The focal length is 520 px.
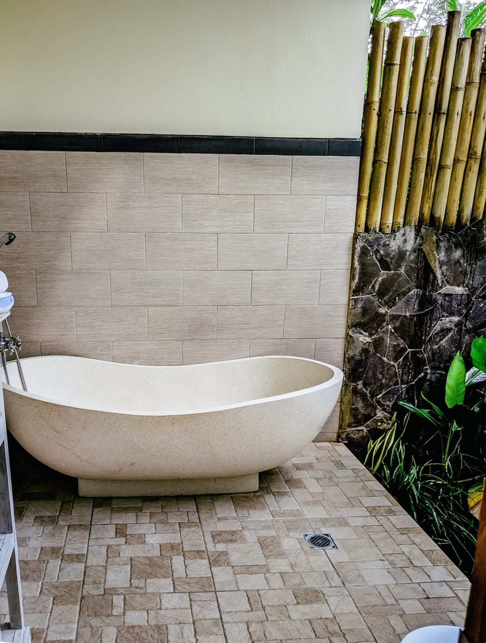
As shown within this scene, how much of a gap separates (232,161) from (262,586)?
224cm

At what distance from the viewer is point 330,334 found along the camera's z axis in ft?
11.0

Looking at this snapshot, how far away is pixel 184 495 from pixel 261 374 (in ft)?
2.90

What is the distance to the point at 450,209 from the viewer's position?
3250mm

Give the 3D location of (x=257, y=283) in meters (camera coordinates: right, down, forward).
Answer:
(0.09, -0.24, 3.22)

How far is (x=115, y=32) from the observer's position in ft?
9.23

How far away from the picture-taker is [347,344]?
3.38 m

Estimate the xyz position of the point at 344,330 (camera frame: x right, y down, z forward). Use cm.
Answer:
(66, 6, 337)

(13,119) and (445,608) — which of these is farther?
(13,119)

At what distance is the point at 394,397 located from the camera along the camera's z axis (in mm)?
3447

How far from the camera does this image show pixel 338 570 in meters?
2.23

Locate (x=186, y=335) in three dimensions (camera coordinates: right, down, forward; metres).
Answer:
(-0.35, 0.09, 3.22)

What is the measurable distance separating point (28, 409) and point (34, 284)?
34.5 inches

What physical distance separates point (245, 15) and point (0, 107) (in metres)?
1.45

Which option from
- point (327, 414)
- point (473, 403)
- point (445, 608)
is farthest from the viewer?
point (473, 403)

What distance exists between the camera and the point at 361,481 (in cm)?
299

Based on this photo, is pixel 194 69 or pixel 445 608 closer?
pixel 445 608

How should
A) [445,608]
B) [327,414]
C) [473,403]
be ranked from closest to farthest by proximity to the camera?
[445,608] → [327,414] → [473,403]

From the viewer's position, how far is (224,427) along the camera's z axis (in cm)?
249

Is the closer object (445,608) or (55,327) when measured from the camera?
(445,608)

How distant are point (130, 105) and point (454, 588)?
2884mm

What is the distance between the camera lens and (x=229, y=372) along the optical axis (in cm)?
324

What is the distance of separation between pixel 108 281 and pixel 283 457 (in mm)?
1435
